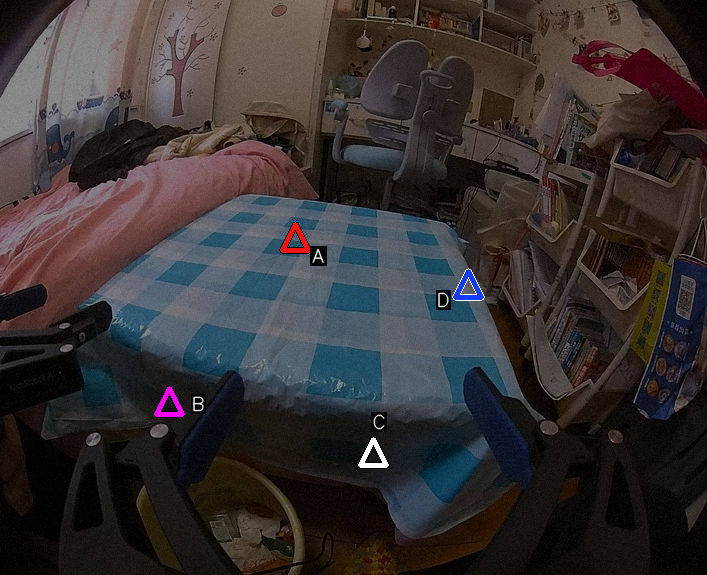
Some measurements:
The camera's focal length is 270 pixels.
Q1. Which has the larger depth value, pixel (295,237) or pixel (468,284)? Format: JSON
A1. {"value": "pixel (295,237)"}

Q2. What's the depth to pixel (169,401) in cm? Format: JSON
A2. {"value_cm": 23.2}

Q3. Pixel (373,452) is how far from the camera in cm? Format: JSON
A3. {"value_cm": 21.8}

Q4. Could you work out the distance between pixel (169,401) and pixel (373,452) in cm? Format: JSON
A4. {"value_cm": 22.1}

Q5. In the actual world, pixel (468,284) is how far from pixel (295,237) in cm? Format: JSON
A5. {"value_cm": 27.9}

